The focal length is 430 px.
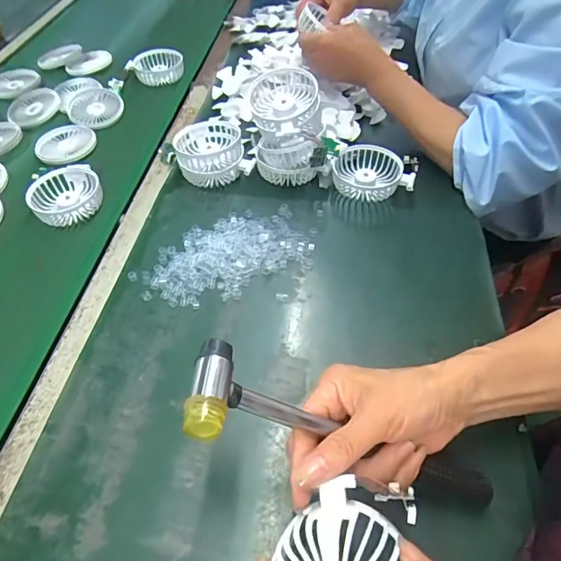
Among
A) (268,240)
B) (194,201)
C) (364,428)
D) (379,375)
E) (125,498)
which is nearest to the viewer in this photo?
(364,428)

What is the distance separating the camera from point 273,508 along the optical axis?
1.116 feet

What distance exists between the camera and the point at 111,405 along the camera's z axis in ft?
1.264

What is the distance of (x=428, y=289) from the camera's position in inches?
18.43

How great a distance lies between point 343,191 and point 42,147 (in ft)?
1.474

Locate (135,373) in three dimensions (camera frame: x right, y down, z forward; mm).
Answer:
(-135, 86, 404)

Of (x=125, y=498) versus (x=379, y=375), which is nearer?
(x=379, y=375)

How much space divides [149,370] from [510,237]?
1.940 ft

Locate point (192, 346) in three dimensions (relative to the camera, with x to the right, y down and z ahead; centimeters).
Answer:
(-8.6, 6.4, 42.3)

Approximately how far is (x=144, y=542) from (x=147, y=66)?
0.730 metres

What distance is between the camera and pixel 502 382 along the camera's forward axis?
31.7cm

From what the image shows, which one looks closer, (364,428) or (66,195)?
(364,428)

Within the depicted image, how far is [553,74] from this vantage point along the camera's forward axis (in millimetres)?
437

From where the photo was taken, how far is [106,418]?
1.245 feet

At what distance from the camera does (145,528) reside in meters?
0.329

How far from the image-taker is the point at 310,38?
572 mm

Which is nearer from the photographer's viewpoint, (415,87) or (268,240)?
(268,240)

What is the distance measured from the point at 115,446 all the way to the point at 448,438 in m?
0.264

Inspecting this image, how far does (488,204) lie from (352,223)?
17.0 cm

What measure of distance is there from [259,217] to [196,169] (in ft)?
0.343

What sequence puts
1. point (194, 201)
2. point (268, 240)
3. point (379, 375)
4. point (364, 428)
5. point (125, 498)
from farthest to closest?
1. point (194, 201)
2. point (268, 240)
3. point (125, 498)
4. point (379, 375)
5. point (364, 428)

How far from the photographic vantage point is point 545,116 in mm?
453

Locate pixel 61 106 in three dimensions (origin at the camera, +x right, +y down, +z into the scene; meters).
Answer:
(-0.367, -0.292, 0.698)
